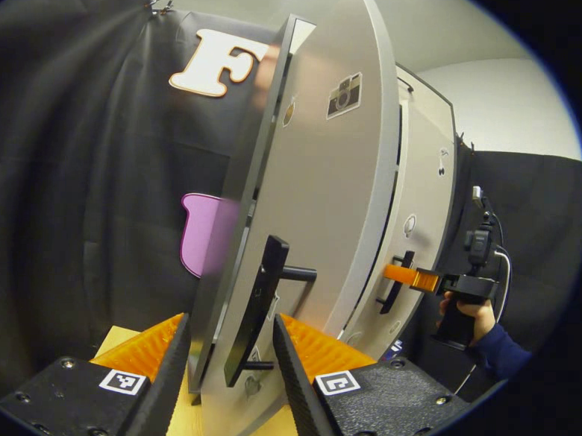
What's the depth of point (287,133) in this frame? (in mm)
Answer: 283 mm
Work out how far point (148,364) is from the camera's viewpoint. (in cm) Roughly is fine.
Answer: 7 cm
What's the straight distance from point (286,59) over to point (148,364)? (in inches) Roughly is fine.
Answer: 19 in
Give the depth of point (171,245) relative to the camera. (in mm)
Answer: 588 mm
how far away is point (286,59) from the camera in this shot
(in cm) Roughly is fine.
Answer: 34 cm
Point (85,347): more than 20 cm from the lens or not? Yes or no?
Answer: Yes
